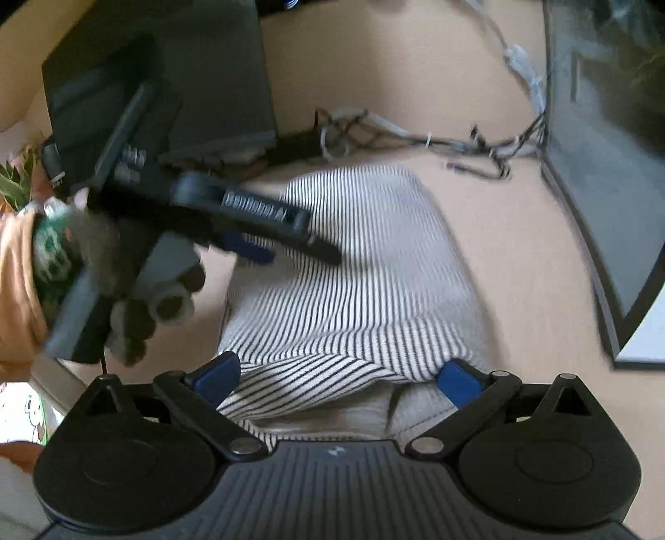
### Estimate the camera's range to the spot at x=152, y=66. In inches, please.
14 inches from the camera.

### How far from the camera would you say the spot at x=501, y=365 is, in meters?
About 0.20 meters from the camera.

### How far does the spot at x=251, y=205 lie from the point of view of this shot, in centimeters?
Its depth is about 16 centimeters.

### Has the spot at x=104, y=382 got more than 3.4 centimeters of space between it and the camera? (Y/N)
Y.

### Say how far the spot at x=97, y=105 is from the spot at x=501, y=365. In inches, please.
approx 29 inches

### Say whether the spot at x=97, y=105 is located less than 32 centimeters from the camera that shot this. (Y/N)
N.

